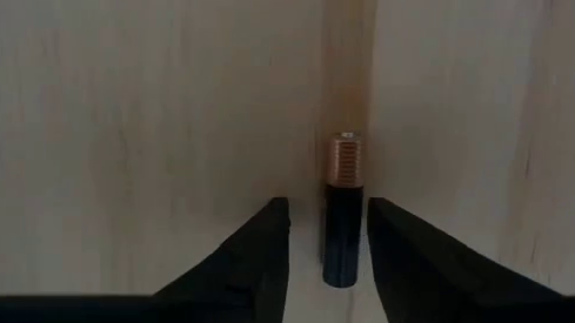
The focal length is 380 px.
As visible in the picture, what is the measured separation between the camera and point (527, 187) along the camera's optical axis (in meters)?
0.114

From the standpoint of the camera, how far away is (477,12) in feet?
0.320

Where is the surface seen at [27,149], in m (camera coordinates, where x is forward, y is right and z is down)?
(0.095, -0.065, -0.003)

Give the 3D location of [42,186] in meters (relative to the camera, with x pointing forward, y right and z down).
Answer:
(0.098, -0.063, 0.006)

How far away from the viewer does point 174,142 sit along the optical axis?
0.323 feet

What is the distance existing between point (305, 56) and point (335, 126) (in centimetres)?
2.0

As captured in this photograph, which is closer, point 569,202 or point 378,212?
point 378,212

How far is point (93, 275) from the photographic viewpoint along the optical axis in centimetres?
10.6

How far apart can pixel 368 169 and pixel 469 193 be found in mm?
33

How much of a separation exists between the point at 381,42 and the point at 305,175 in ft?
0.132

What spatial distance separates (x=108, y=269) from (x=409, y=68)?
99mm

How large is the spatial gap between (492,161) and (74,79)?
0.114 meters

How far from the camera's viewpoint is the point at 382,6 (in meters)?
0.095

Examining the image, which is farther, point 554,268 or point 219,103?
point 554,268

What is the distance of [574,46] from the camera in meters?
0.103

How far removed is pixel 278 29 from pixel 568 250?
0.377ft

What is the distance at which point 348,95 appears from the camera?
0.100m

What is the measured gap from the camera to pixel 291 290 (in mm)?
114

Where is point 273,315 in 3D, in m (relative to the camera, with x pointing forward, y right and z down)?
(0.079, -0.003, 0.032)

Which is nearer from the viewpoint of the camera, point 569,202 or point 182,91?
point 182,91

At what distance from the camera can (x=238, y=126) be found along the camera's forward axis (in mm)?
99
